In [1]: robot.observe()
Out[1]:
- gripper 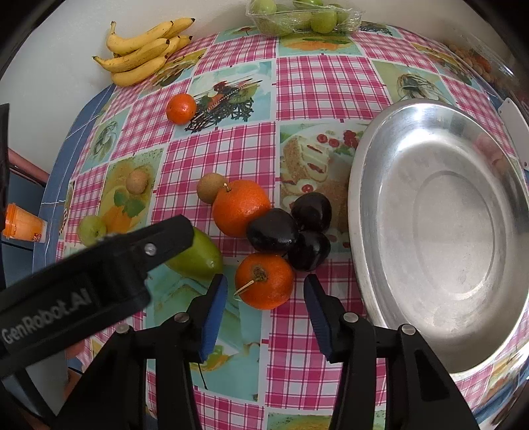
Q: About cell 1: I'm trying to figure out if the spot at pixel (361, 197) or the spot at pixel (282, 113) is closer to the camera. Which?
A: the spot at pixel (361, 197)
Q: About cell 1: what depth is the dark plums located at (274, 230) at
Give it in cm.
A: approximately 11.4 cm
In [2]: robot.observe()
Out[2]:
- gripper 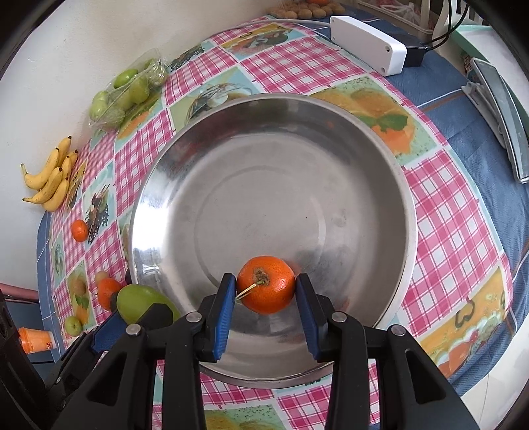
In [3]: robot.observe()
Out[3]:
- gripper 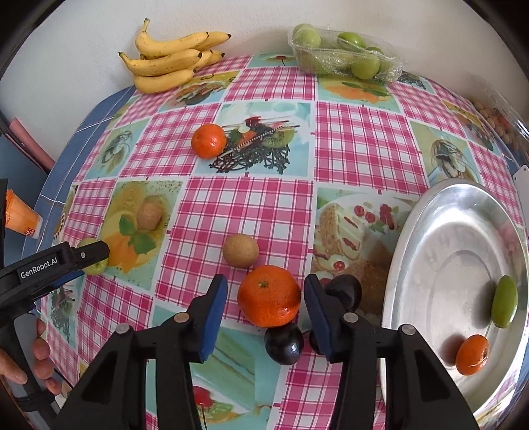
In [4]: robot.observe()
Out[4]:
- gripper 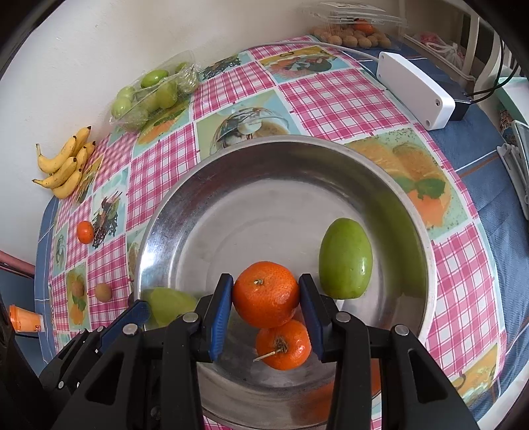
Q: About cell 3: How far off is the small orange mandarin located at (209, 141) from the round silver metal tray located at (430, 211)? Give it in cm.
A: approximately 20.8 cm
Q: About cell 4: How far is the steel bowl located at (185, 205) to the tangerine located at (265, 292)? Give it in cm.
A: approximately 11.8 cm
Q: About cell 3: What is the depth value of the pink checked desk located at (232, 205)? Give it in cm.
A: approximately 17.7 cm
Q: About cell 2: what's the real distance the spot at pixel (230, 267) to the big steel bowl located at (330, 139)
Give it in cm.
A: approximately 13.6 cm
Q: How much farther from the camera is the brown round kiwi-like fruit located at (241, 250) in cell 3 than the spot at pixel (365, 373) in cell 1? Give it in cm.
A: 9.3 cm
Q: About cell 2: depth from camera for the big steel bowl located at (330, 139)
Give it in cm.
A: approximately 15.1 cm
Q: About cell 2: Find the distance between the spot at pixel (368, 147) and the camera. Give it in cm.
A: approximately 12.5 cm
